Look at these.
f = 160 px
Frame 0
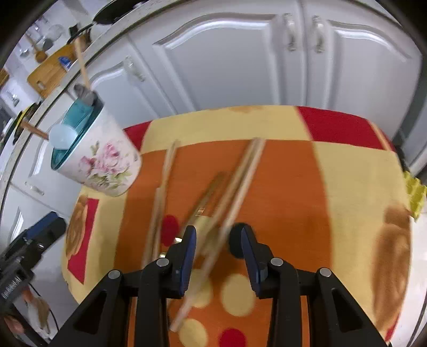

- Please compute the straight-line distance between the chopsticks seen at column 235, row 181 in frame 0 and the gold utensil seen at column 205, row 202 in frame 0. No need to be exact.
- approx. 0.04 m
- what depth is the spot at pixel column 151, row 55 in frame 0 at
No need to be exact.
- approx. 0.33 m
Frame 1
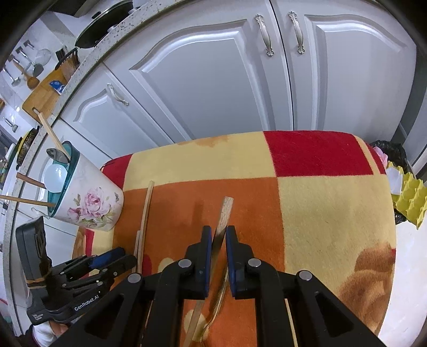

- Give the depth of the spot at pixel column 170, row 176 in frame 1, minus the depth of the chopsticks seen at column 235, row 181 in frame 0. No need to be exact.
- 0.06 m
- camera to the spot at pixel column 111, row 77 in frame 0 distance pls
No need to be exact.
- approx. 0.39 m
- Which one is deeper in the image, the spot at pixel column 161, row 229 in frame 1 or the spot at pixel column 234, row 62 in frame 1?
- the spot at pixel column 234, row 62 in frame 1
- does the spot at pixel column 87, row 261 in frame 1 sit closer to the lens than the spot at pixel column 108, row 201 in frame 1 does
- yes
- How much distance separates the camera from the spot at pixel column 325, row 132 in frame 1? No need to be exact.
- approx. 0.17 m
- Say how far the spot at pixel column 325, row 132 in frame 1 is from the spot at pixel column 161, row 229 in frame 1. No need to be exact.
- approx. 0.25 m
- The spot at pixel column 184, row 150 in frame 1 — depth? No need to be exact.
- approx. 0.24 m
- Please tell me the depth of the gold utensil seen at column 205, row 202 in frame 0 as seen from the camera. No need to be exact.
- approx. 0.18 m
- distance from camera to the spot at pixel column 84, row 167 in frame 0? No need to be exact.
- approx. 0.15 m
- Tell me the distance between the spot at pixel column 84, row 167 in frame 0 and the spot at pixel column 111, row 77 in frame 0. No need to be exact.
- approx. 0.48 m
